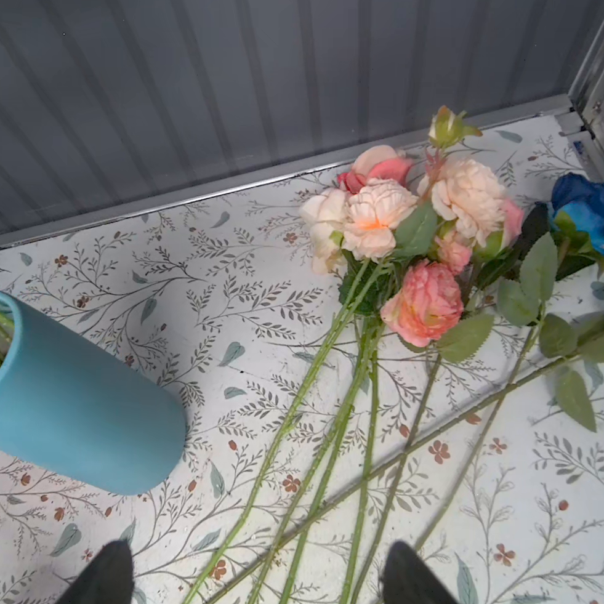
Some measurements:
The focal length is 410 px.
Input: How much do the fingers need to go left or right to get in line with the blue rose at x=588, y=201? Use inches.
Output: right: 10.7
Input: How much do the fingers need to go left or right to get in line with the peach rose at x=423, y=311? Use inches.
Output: right: 5.3
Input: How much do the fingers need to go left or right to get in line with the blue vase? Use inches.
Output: left: 4.6
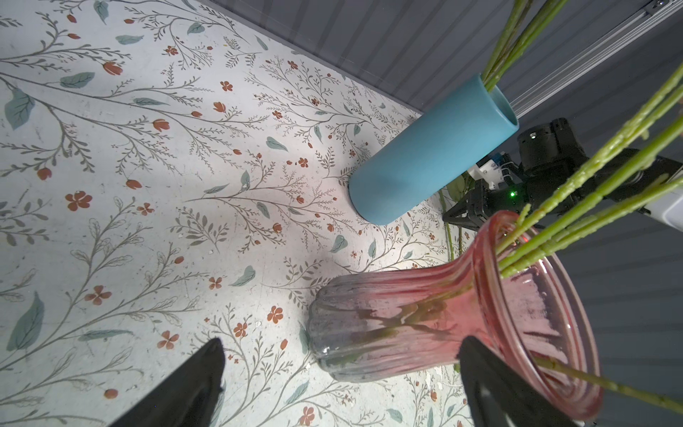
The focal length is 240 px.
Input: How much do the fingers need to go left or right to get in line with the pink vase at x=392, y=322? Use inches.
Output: right: 1.5
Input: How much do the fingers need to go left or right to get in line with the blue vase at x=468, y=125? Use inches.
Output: right: 5.1
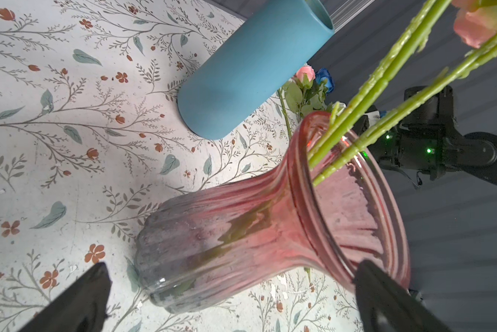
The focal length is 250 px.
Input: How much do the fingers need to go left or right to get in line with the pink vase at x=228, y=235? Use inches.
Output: left: 0.1
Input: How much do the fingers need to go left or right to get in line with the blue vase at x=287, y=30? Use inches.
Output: right: 2.2
